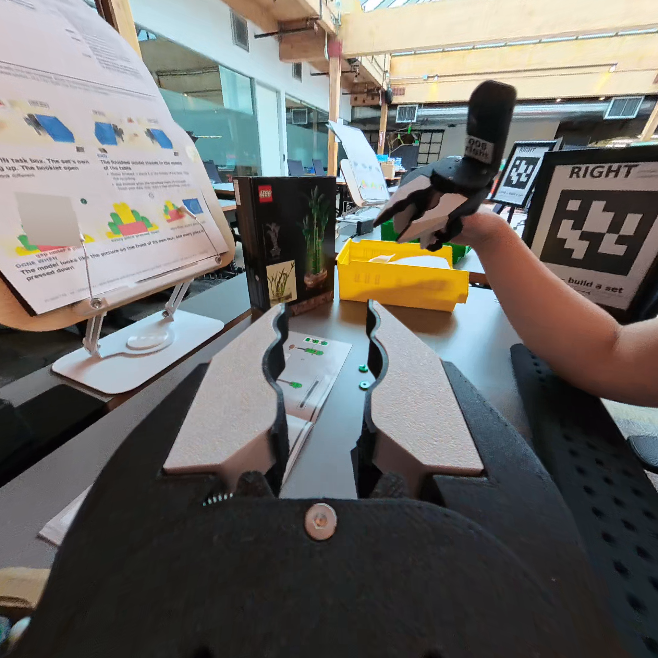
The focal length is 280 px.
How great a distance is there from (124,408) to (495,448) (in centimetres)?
43.2

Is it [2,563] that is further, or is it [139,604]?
[2,563]

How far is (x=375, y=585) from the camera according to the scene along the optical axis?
0.043 m

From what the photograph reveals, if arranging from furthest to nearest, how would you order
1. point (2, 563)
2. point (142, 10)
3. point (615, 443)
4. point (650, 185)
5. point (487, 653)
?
point (142, 10), point (650, 185), point (615, 443), point (2, 563), point (487, 653)

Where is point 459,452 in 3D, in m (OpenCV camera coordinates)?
(0.031, 0.029, 0.065)

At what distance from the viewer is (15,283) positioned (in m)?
0.267

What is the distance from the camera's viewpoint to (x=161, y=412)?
0.076 meters

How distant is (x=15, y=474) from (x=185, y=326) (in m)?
0.293

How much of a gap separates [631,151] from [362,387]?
24.51 inches

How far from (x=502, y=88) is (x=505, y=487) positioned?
37.7 cm

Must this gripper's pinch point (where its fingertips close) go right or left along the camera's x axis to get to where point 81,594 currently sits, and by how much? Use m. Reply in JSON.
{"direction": "left", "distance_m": 0.040}

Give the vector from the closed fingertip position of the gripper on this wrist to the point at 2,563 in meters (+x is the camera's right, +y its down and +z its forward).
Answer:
(-0.260, 0.202, 0.068)

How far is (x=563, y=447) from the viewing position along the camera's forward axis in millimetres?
304

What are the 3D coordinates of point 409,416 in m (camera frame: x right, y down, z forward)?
(0.021, 0.023, 0.074)

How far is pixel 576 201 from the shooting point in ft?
1.828

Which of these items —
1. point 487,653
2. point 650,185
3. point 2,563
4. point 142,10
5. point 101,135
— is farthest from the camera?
point 142,10

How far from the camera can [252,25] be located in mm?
4969

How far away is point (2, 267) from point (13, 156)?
11.4cm

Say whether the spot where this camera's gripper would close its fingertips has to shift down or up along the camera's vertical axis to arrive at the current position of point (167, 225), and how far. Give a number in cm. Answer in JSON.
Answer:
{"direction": "up", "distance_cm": 13.9}

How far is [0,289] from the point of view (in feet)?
0.860

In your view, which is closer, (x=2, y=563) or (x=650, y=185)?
(x=2, y=563)

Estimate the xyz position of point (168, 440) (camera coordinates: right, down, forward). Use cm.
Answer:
(-4.0, 2.8, 6.8)

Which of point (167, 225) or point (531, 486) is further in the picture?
point (167, 225)

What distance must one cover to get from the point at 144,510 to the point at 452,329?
58.9cm

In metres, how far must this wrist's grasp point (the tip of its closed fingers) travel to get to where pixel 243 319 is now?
0.464

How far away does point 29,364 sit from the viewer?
151.0 centimetres

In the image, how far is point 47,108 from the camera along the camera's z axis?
301mm
